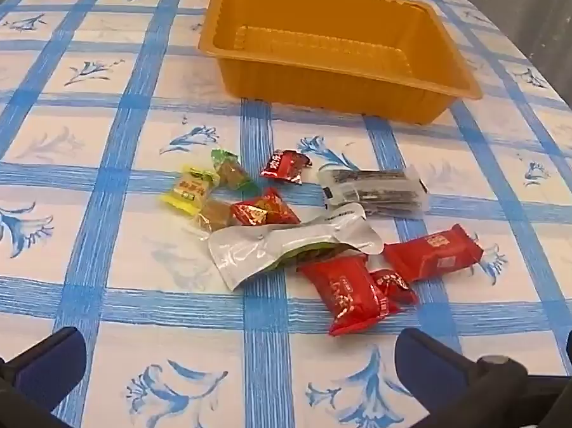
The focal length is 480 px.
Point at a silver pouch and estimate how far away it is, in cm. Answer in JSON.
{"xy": [285, 250], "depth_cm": 30.1}
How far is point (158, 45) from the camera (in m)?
0.514
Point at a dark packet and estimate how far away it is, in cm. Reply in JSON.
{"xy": [371, 193], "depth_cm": 34.8}
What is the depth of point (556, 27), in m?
0.985
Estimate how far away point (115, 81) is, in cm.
45.8
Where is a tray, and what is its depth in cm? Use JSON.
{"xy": [329, 6], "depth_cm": 53.7}
